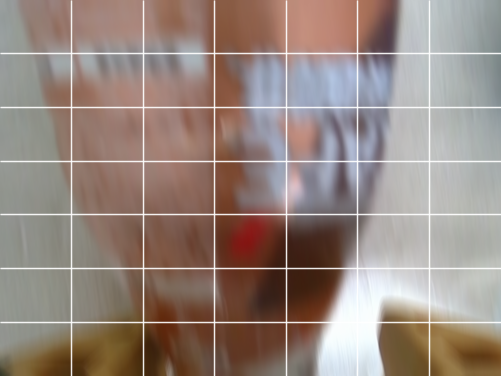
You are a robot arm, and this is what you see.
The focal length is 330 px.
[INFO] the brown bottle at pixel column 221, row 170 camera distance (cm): 5
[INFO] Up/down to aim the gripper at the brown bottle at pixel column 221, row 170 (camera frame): up
